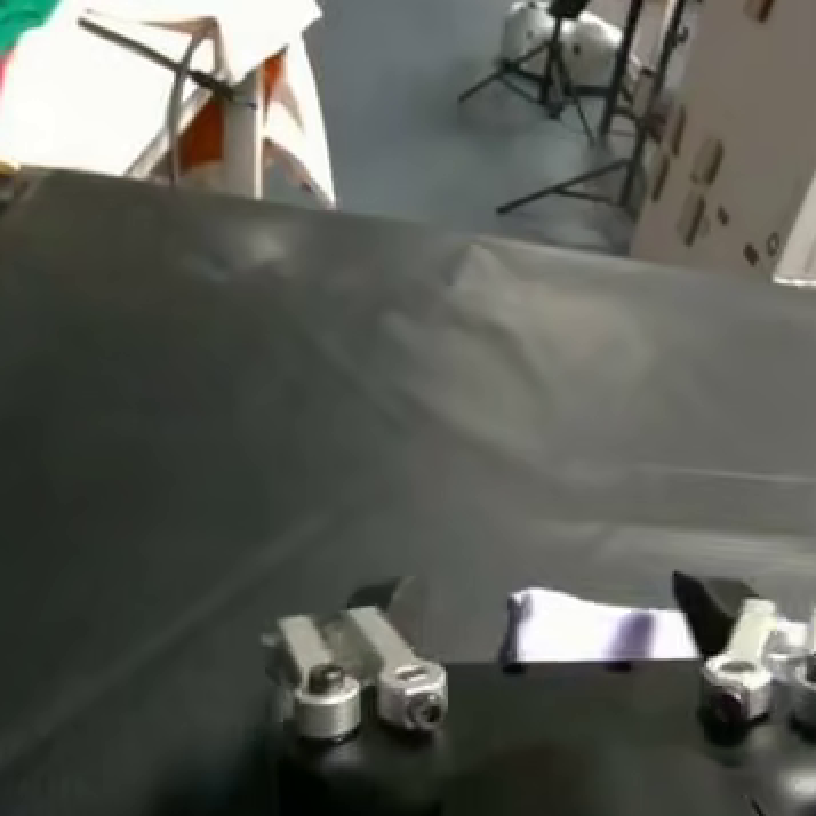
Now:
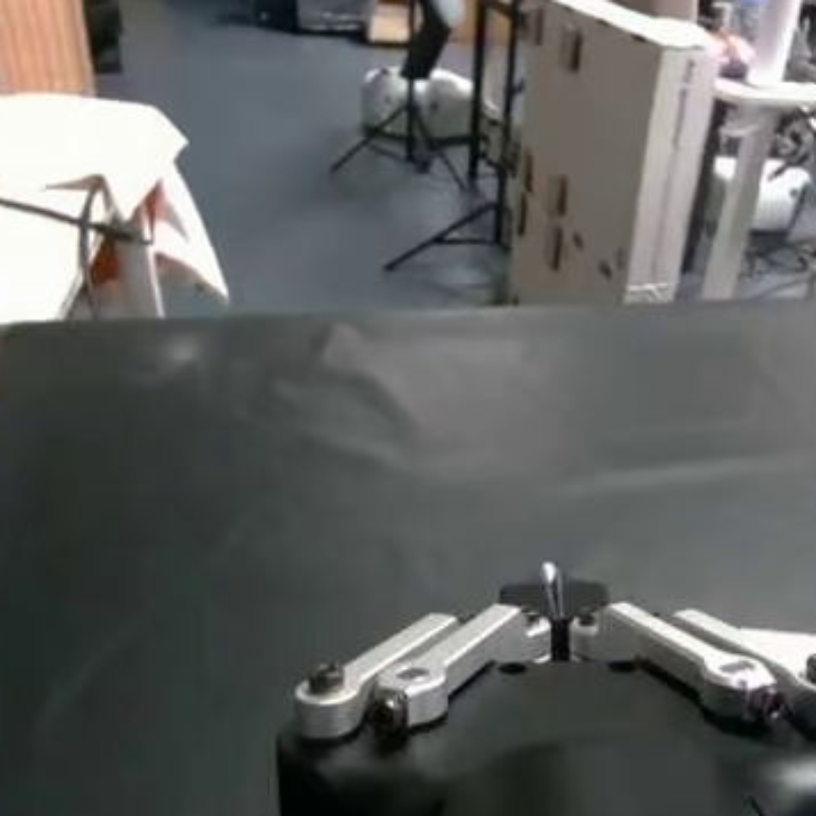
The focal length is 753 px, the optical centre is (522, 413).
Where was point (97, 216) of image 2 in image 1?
[199, 63]
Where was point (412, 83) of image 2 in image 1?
[559, 22]
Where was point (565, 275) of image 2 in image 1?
[699, 253]
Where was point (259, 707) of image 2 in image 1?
out of view
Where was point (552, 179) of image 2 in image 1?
[706, 141]
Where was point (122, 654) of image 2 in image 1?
[65, 718]
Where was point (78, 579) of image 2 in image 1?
[35, 561]
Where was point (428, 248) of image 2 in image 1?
[546, 197]
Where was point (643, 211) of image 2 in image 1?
[814, 193]
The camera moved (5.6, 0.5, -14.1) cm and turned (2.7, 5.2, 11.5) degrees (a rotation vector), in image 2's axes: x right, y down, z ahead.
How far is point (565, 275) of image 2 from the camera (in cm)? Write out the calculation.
Same point in image 1: (699, 253)
Lens distortion: small
With the camera's turn undone = (699, 253) rotated by (-2.7, -5.2, -11.5) degrees = (596, 267)
Parallax in x = 596 − 565 = 31 px
Pixels from centre = 596 − 522 = 74 px
Depth = (focal length × move right − pixels from centre × move ahead) / parallax = (753 × 5.6 − 74 × (-14.1)) / 31 = (4216.8 − (-1043.4)) / 31 = 5260.2 / 31 = 169.7 cm
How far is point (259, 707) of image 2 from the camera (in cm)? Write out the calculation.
Same point in image 1: out of view, so can't triangulate
Depth ≈ 29.5 cm
